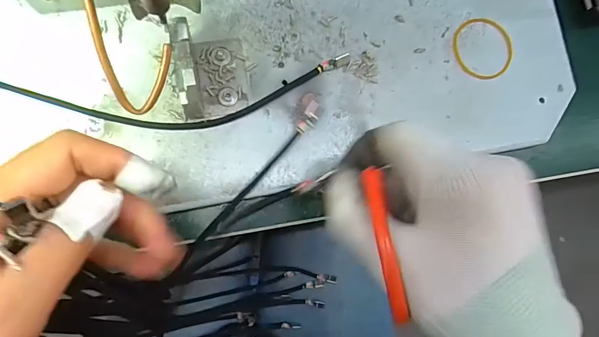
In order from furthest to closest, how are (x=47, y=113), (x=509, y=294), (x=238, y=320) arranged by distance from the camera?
(x=238, y=320) → (x=47, y=113) → (x=509, y=294)

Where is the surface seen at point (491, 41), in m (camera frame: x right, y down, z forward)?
(0.143, -0.094, 0.296)

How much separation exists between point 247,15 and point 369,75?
0.306 feet

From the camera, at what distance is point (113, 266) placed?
0.665 feet

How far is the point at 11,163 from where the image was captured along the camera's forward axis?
0.503ft

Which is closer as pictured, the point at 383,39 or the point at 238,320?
the point at 383,39

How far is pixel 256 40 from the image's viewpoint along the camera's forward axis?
27.0 cm

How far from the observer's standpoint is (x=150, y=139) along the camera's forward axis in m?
0.252

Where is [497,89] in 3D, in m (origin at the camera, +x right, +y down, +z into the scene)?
(0.148, -0.059, 0.297)

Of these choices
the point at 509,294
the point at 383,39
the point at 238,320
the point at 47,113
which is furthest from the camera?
the point at 238,320

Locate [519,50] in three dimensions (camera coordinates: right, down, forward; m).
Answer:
(0.167, -0.090, 0.303)

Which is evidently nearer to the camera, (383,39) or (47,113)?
(47,113)

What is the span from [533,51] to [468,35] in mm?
52

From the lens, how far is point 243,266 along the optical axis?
47.4 centimetres

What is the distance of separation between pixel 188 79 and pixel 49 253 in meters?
0.111

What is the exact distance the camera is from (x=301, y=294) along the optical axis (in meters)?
0.461

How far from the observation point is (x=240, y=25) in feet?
0.885

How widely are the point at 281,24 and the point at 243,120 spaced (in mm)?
73

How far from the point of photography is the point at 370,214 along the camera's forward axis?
0.577 ft

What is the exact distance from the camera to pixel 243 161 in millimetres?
258

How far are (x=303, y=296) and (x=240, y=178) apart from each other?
9.89 inches

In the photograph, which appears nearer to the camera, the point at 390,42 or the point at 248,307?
the point at 390,42
